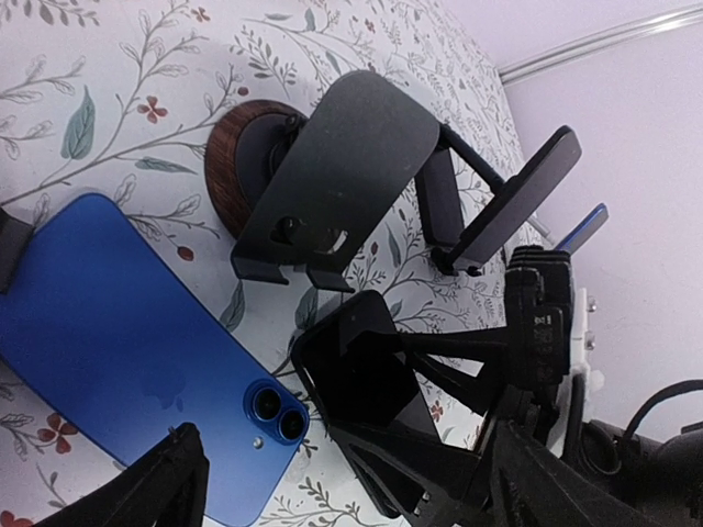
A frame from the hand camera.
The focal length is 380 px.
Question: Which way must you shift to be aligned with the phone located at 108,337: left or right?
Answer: Left.

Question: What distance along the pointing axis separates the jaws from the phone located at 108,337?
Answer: 2.8 centimeters.

